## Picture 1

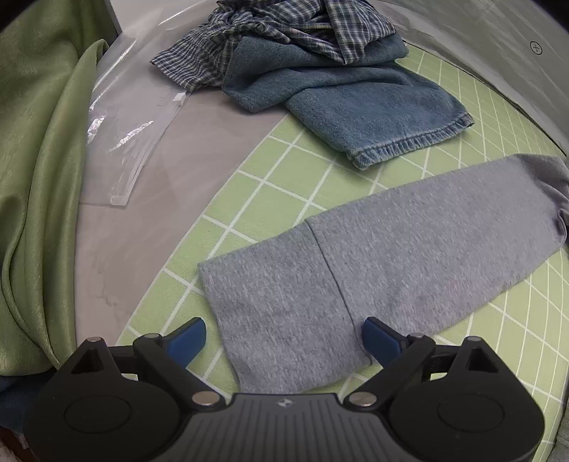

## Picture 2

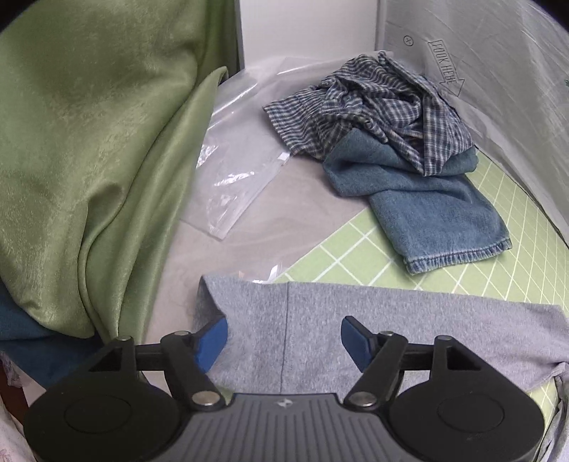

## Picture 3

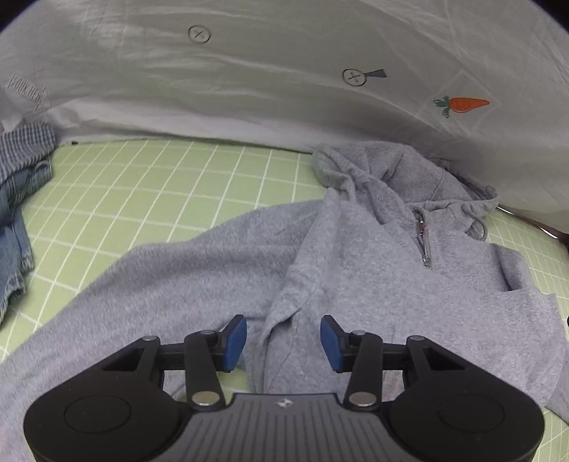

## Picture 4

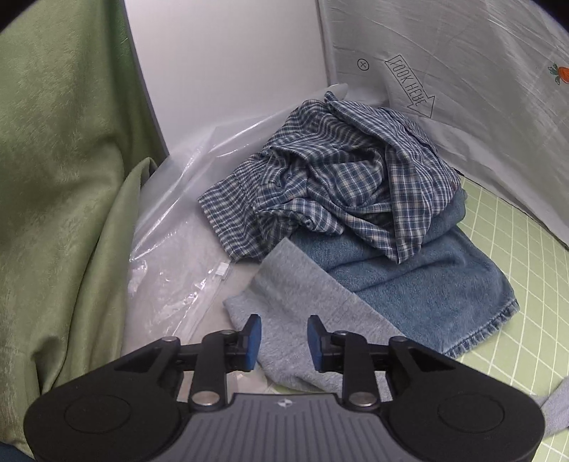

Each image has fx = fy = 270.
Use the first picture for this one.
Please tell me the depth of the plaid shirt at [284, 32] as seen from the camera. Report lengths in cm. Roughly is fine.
19 centimeters.
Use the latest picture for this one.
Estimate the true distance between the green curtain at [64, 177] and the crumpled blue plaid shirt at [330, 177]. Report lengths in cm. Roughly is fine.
32 centimeters.
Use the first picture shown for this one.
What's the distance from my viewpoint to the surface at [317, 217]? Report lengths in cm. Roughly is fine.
18 centimeters.
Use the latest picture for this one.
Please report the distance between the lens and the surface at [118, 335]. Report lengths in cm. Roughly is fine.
21 centimeters.
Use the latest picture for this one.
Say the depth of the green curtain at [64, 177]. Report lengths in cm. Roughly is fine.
23 centimeters.
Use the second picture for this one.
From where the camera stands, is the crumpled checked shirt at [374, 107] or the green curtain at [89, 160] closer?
The green curtain.
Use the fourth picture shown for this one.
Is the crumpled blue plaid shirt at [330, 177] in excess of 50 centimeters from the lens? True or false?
False.
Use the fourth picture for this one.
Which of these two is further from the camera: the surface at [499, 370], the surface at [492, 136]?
The surface at [492, 136].
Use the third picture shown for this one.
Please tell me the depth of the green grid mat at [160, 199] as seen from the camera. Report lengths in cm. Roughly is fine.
27 centimeters.
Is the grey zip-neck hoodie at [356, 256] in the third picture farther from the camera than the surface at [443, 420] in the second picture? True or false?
True.
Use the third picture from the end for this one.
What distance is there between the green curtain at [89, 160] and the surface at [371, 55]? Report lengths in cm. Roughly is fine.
52 centimeters.
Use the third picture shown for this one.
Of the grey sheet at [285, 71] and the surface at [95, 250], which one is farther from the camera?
The grey sheet at [285, 71].
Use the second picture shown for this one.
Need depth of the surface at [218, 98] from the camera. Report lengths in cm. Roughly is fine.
30 centimeters.
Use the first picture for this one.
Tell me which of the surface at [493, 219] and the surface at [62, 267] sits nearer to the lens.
The surface at [62, 267].
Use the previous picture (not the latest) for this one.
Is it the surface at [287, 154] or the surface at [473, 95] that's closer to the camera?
The surface at [473, 95].
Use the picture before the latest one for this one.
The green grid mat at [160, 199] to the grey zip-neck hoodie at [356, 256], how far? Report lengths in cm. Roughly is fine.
21 centimeters.
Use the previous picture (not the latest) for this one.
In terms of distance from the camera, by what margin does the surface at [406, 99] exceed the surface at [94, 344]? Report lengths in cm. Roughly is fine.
8 centimeters.
